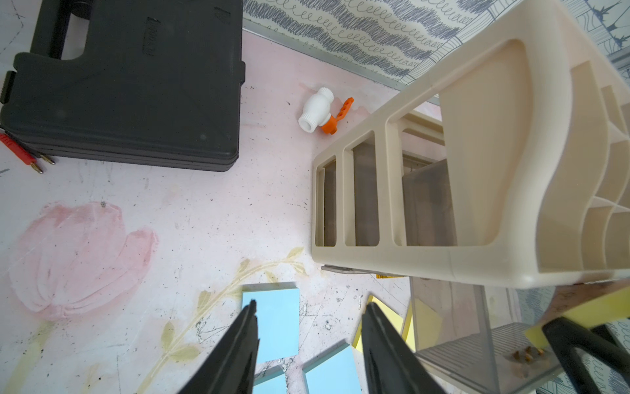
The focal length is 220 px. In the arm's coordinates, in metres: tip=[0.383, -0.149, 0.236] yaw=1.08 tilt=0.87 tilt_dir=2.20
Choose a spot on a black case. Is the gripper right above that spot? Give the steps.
Black case: at (141, 101)
Going straight down, the gripper lands at: (232, 281)
Offset right in the picture ≈ -0.112 m
Offset up in the picture ≈ 0.163 m
Picture right, in the arm's axes = (cos(yaw), sin(yaw)) = (cos(1.08), sin(1.08)) = (0.471, 0.882)
Picture up, in the arm's axes = (-sin(yaw), cos(yaw)) = (-0.882, 0.471)
Move = offset right · picture right + offset up · picture up = -0.112 · (0.471, 0.882) + 0.163 · (-0.882, 0.471) = (-0.197, -0.022) m
Target = tip + move = (0.383, -0.149) + (-0.197, -0.022) = (0.186, -0.171) m
Distance to move = √((-0.197)² + (-0.022)²) = 0.198 m
Lined up (within 0.02 m)? 0.198 ≥ 0.02, so no
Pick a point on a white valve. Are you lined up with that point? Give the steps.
White valve: at (316, 112)
Going straight down, the gripper lands at: (232, 281)
Offset right in the picture ≈ 0.100 m
Offset up in the picture ≈ 0.236 m
Picture right, in the arm's axes = (cos(yaw), sin(yaw)) = (cos(1.08), sin(1.08)) = (0.471, 0.882)
Picture up, in the arm's axes = (-sin(yaw), cos(yaw)) = (-0.882, 0.471)
Move = offset right · picture right + offset up · picture up = 0.100 · (0.471, 0.882) + 0.236 · (-0.882, 0.471) = (-0.161, 0.199) m
Target = tip + move = (0.383, -0.149) + (-0.161, 0.199) = (0.222, 0.050) m
Distance to move = √((-0.161)² + 0.199²) = 0.256 m
Lined up (within 0.02 m)? 0.256 ≥ 0.02, so no
